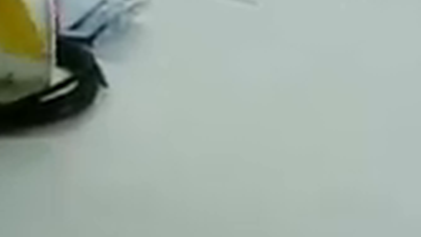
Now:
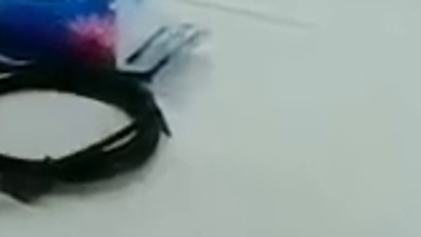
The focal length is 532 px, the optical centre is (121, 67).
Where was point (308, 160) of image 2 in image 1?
[241, 116]
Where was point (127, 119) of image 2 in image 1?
[74, 85]
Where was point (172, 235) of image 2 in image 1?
[115, 177]
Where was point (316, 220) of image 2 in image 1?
[245, 165]
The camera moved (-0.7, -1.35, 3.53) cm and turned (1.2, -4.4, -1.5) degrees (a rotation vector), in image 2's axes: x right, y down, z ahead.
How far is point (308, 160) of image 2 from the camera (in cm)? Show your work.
Same point in image 1: (241, 116)
Lens distortion: too large to triangulate
Depth by eye ≈ 29.6 cm
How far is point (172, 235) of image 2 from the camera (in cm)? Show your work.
Same point in image 1: (115, 177)
Lens distortion: too large to triangulate
Depth by eye ≈ 22.5 cm
